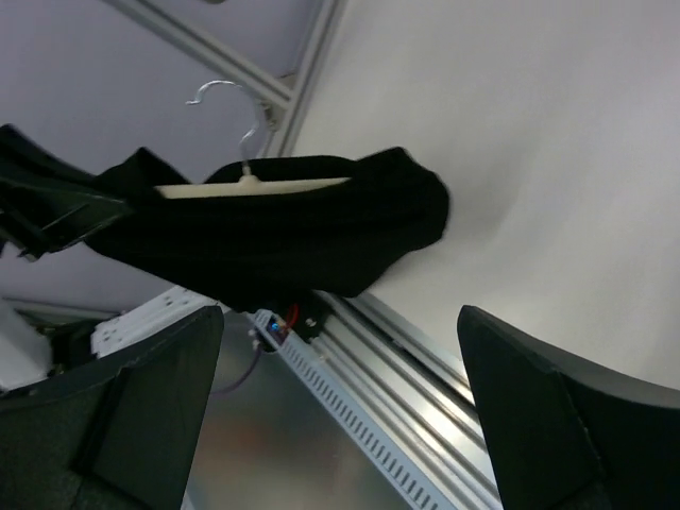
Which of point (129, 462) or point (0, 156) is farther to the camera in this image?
point (0, 156)

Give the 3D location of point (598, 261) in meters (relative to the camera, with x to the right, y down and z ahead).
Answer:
(0.253, 0.002, 0.411)

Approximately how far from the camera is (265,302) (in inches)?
24.55

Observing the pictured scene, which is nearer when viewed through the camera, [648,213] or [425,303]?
[648,213]

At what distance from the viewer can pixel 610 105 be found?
1.430ft

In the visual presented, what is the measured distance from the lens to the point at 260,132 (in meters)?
0.843

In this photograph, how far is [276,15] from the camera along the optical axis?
2.487 feet

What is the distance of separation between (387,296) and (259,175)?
0.281 meters

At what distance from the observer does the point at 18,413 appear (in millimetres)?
56

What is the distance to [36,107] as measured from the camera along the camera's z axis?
1.988ft

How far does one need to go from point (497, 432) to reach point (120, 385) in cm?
9.4

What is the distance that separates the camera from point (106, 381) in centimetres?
7.9

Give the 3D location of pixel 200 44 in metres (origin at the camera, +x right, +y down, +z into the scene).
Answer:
(-0.220, -0.329, 0.630)

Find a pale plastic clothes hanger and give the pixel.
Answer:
(255, 187)

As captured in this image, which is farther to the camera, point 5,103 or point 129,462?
point 5,103

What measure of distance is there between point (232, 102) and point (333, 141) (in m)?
0.226

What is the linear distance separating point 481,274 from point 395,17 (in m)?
0.467

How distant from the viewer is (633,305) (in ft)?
1.259
